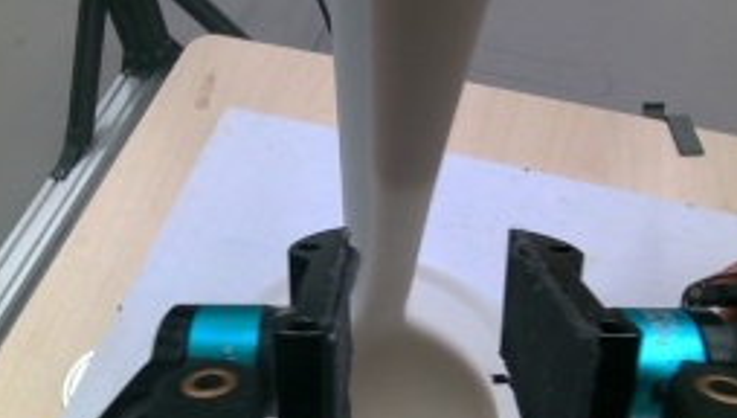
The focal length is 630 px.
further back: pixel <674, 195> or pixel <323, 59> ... pixel <323, 59>
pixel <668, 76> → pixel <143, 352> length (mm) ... 1436
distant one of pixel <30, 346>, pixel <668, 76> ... pixel <668, 76>
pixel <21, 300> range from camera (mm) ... 1109
